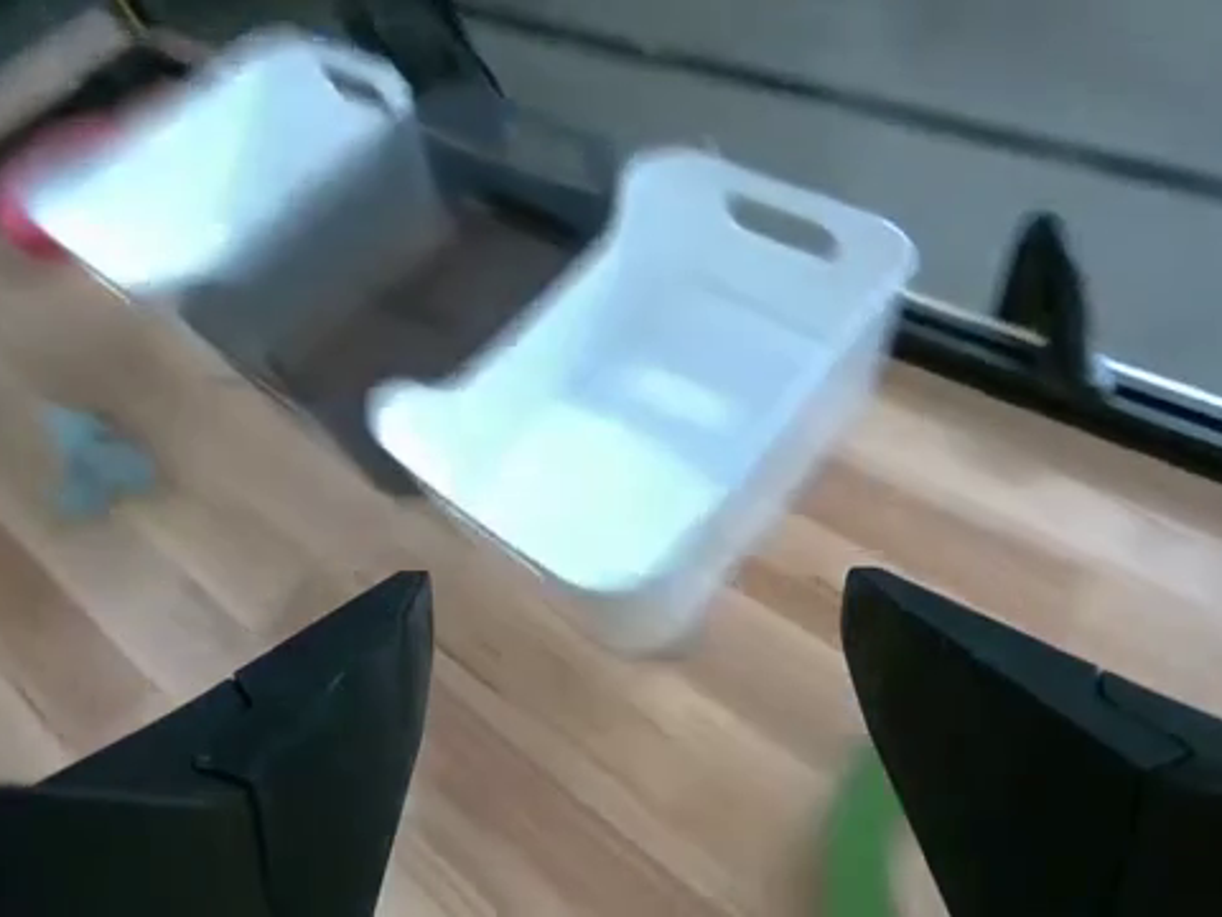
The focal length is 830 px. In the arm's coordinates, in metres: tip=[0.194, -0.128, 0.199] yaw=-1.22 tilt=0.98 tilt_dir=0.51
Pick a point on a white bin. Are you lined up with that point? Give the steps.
White bin: pixel (622, 441)
Spot straight below the gripper: (741, 866)
Gap right in the image ≈ -0.034 m
Gap up in the image ≈ 0.180 m
Image right, in the arm's axes = (cos(yaw), sin(yaw)) = (cos(-1.22), sin(-1.22)) = (0.344, -0.939)
Image up, in the arm's axes = (-sin(yaw), cos(yaw)) = (0.939, 0.344)
Move = gap right · image right + gap up · image up = -0.034 · (0.344, -0.939) + 0.180 · (0.939, 0.344) = (0.157, 0.094) m
New position = tip + move = (0.194, -0.128) + (0.157, 0.094) = (0.351, -0.034) m
Length of the move = √(0.157² + 0.094²) = 0.183 m
Lined up (within 0.02 m)? 0.183 ≥ 0.02, so no
